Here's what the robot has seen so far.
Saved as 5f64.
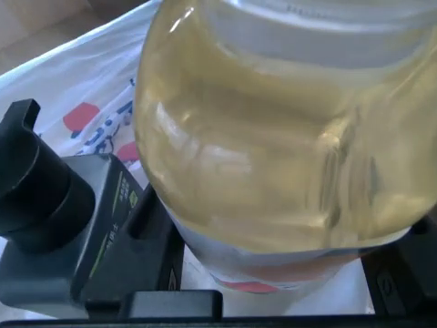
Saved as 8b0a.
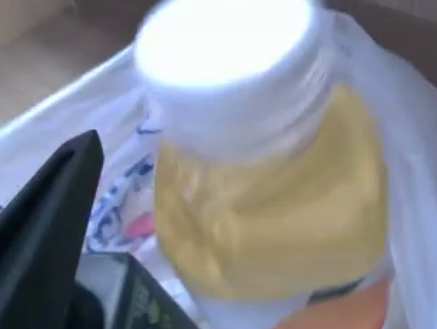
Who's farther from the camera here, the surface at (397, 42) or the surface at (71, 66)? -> surface at (71, 66)
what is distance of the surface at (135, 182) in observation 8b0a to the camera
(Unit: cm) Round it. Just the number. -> 27
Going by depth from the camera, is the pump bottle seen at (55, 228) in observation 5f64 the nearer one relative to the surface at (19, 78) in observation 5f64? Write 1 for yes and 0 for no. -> 1
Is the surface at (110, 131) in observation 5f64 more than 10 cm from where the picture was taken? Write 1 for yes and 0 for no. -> 1
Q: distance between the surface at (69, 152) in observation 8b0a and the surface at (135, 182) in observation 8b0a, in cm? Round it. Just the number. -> 16
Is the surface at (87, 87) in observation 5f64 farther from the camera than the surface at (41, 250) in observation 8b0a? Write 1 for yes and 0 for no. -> 1
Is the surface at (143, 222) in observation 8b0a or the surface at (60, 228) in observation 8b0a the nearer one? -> surface at (60, 228) in observation 8b0a
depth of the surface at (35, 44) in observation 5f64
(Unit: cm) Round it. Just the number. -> 45
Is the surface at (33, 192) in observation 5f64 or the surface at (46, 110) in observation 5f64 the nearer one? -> surface at (33, 192) in observation 5f64
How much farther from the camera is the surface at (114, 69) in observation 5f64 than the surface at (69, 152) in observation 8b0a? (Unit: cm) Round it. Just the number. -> 11
